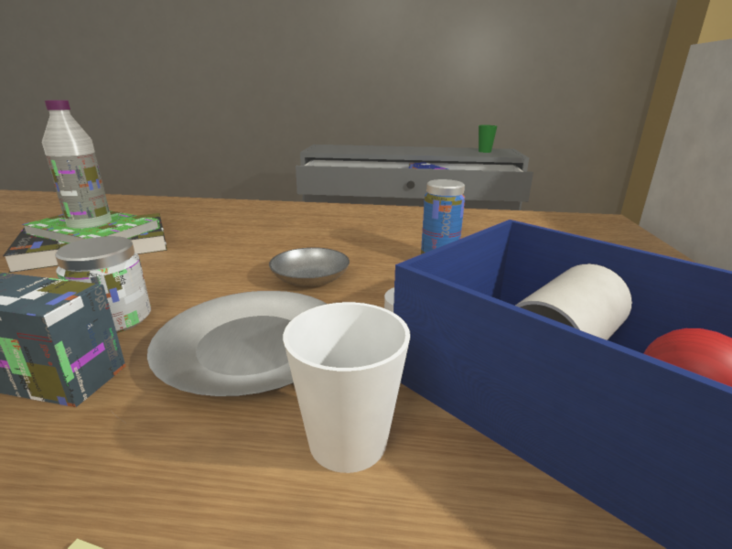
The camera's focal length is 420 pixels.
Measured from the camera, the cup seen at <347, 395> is 26.8 centimeters away.
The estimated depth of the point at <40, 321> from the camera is 33.5 centimeters.
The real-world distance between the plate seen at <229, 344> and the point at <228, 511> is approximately 20.0 centimeters.
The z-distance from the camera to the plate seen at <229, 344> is 45.5 centimeters.
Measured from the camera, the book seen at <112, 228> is 68.8 centimeters away.
